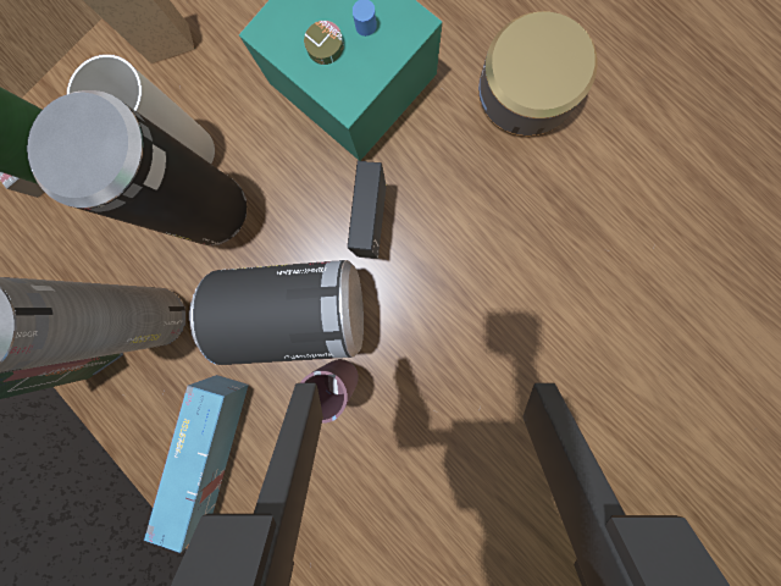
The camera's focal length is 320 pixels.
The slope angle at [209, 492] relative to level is 90°.
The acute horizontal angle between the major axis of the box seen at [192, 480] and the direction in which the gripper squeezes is 75°.
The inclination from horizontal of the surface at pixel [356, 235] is 0°.
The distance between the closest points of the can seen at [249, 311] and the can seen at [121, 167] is 3.3 centimeters.
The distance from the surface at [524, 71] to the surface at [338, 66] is 14.1 centimeters.
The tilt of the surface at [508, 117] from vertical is 0°.
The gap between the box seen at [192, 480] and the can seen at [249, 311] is 2.4 centimeters.
